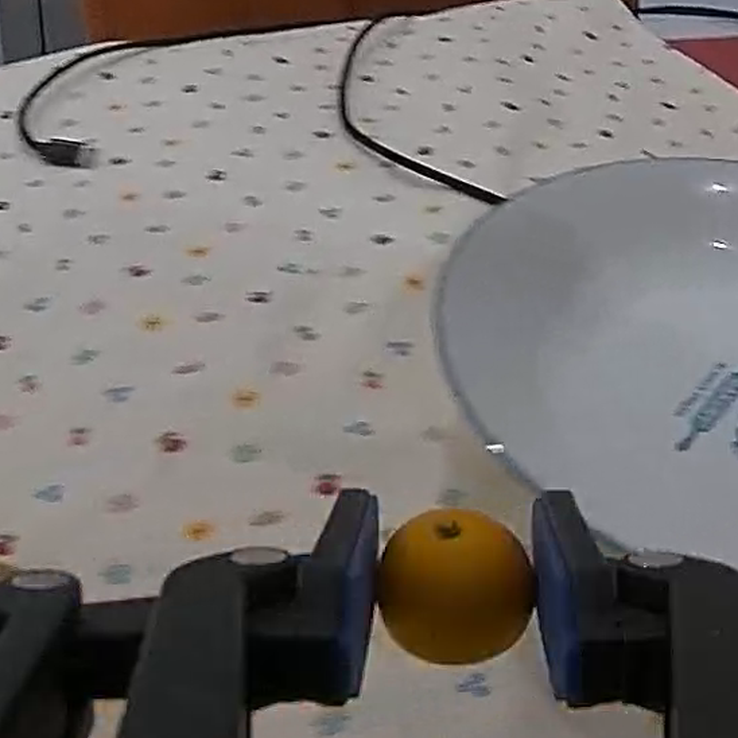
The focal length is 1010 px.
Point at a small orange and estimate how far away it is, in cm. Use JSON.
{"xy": [453, 585], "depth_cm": 13.0}
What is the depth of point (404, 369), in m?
0.304
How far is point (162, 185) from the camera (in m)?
0.388
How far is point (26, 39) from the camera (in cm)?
156.6
